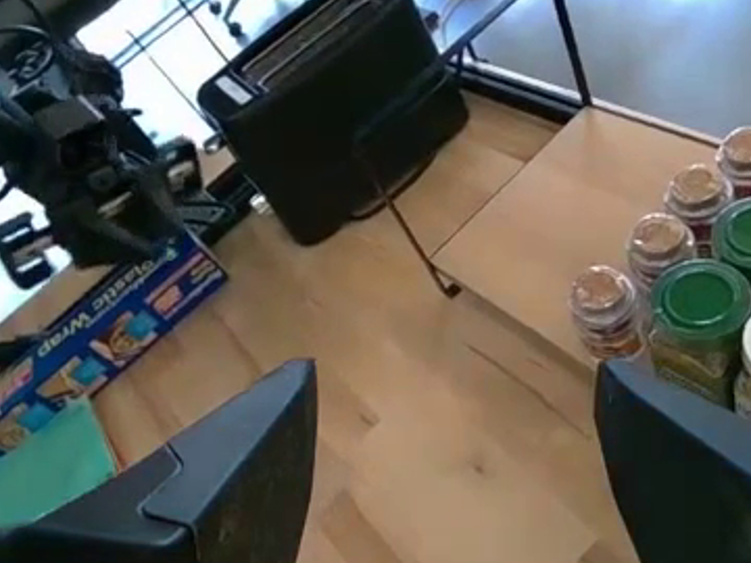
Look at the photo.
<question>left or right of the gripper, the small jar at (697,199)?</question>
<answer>right</answer>
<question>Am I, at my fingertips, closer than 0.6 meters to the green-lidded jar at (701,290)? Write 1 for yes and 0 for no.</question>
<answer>1</answer>
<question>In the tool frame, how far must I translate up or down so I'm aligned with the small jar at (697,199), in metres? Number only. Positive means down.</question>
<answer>0.045</answer>
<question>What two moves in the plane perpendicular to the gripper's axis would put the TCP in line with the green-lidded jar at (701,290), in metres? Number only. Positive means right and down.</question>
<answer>(0.132, 0.063)</answer>
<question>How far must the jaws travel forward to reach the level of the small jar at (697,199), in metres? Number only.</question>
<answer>0.295</answer>
